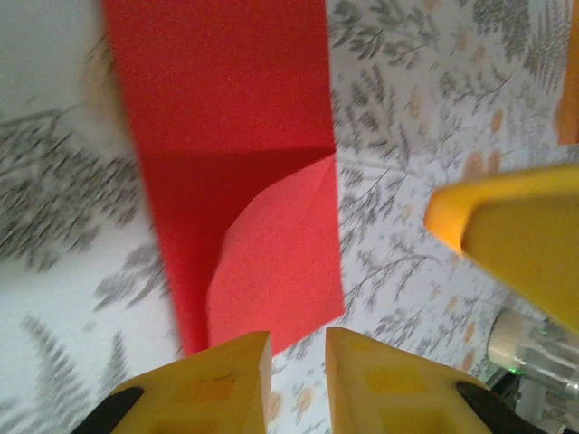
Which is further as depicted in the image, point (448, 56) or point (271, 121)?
point (448, 56)

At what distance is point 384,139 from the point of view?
0.205 m

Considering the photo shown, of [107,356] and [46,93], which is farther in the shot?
[107,356]

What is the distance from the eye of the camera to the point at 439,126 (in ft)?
0.791

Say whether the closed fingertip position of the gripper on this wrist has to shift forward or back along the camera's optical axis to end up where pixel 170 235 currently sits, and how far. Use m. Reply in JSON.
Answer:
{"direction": "forward", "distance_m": 0.038}

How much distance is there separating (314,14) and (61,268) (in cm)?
14.2

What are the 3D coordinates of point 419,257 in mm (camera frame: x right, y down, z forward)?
(93, 29, 257)

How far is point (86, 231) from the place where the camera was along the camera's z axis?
114mm

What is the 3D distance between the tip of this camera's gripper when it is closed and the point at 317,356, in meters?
0.118

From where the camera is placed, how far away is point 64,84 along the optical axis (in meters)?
0.103

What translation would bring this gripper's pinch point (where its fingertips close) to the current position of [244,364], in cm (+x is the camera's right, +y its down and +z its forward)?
(-1.2, -0.4, -2.2)

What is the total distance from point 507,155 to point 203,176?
0.310m

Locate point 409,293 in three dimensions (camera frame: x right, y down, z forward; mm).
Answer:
(85, 55, 257)

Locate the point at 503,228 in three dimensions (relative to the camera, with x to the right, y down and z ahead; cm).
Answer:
(5.0, 0.3, 8.3)

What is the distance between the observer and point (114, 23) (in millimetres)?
108

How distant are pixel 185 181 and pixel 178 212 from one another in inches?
0.47

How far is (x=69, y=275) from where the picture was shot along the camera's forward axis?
0.370 ft

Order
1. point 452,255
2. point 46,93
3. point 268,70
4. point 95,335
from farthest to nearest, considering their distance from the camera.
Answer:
1. point 452,255
2. point 268,70
3. point 95,335
4. point 46,93

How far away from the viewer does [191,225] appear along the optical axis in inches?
5.39

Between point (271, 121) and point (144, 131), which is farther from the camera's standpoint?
point (271, 121)

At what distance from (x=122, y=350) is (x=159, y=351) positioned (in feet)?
0.048

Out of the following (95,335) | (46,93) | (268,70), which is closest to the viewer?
(46,93)

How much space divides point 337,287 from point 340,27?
0.441 ft

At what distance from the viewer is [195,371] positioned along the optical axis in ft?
0.233

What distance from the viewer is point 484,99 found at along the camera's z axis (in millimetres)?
278

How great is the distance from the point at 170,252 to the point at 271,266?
0.164 feet

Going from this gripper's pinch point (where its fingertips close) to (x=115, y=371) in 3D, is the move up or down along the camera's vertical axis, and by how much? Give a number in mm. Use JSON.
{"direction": "down", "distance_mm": 22}
